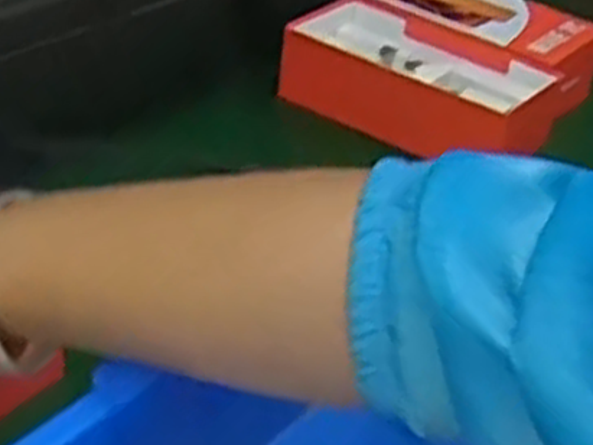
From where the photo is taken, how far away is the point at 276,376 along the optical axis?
36.1cm

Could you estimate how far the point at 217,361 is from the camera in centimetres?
36.7

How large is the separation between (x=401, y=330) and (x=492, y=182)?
0.05 metres

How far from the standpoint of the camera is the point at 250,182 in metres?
0.34

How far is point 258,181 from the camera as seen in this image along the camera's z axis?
0.34m

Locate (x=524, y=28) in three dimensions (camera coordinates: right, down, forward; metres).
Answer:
(0.161, -0.135, 0.794)

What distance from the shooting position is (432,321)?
1.008 feet

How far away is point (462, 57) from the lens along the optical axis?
788mm

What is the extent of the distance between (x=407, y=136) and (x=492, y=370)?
0.45 m

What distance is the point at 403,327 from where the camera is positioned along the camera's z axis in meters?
0.31

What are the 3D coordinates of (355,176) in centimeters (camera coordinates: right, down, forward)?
(1.8, -1.3, 33.6)

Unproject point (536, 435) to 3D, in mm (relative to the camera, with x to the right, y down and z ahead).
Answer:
(64, 57, 292)

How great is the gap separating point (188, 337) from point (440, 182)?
104 mm

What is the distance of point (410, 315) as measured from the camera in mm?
311

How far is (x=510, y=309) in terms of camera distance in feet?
0.95
